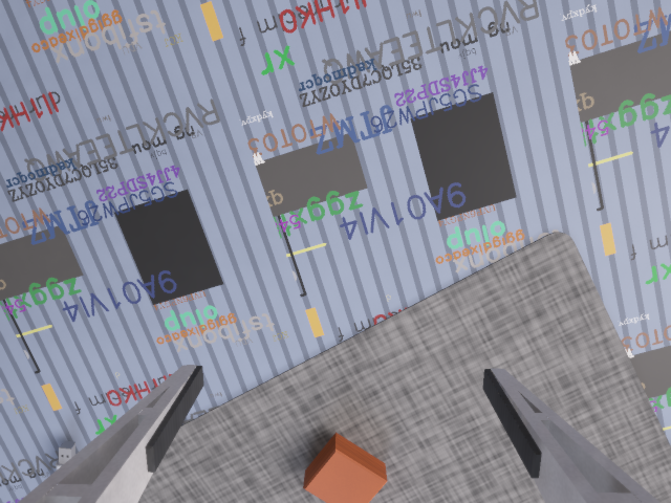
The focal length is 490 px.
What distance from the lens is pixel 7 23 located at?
0.847 ft

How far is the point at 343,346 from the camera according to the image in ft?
0.97

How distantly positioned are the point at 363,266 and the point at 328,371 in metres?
0.07

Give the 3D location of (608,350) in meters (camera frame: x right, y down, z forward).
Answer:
(0.164, 0.060, 0.294)

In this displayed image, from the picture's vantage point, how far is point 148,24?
257 mm

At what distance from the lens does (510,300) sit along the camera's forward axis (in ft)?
0.94

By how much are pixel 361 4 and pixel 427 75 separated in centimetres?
5.0

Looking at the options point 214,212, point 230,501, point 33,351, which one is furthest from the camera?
point 230,501

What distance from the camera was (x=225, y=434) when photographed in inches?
12.35

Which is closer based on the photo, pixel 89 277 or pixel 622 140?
pixel 622 140

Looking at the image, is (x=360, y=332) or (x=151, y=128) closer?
(x=151, y=128)

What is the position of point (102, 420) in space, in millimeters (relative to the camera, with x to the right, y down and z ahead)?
(-150, 109, 315)

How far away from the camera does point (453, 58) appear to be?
258 millimetres

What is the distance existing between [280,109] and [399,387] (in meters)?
0.18

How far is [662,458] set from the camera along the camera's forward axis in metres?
0.31

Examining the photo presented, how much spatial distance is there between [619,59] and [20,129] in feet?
1.07

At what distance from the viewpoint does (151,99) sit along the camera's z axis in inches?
10.47

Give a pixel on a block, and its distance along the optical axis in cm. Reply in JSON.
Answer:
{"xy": [344, 473], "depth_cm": 29.7}
